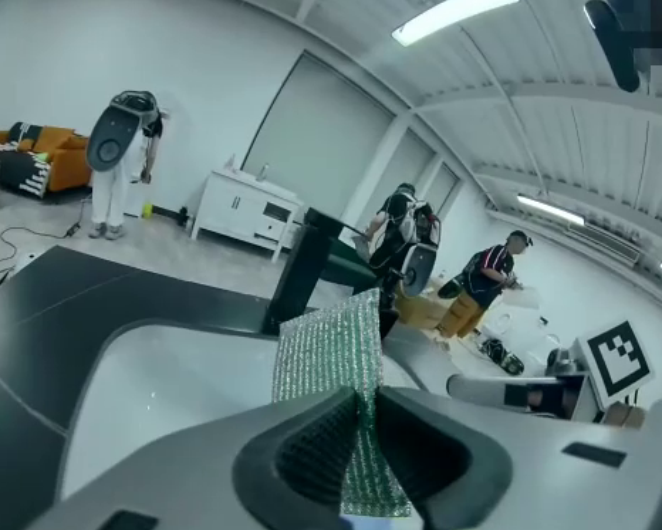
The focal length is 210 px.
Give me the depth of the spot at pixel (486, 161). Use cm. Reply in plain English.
Seen from the camera, the spot at pixel (486, 161) lies at a depth of 290cm.

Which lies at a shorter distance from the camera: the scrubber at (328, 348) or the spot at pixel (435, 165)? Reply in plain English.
In the depth comparison of the scrubber at (328, 348) and the spot at pixel (435, 165), the closer one is the scrubber at (328, 348).

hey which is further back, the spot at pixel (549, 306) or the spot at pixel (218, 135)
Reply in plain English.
For the spot at pixel (549, 306) versus the spot at pixel (218, 135), the deeper object is the spot at pixel (549, 306).

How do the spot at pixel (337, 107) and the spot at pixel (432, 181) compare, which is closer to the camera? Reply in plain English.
Out of the spot at pixel (337, 107) and the spot at pixel (432, 181), closest to the camera is the spot at pixel (337, 107).

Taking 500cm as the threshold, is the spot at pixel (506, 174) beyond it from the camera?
No

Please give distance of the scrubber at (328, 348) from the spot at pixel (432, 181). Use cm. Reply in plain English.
The vector from the scrubber at (328, 348) to the spot at pixel (432, 181) has a length of 385cm.

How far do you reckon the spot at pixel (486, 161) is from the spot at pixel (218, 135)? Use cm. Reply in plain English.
distance from the spot at pixel (486, 161) to the spot at pixel (218, 135) is roughly 394cm

